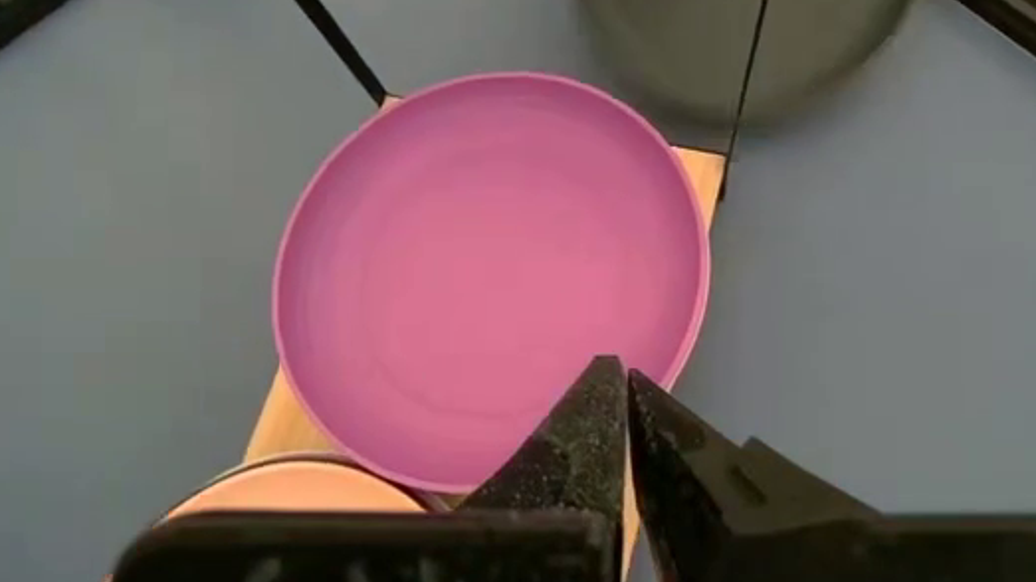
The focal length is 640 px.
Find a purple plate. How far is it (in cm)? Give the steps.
Location: (490, 286)
Edges: (283, 373), (683, 163)
Size in the image = √((683 - 283)² + (373 - 163)²) = 452 px
True size ≈ 19.4 cm
Distance = focal length · true size / size in the image = 640 · 19.4 / 452 = 27.5 cm
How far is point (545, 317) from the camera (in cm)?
28.4
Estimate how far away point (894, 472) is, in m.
0.31
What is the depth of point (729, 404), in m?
0.33
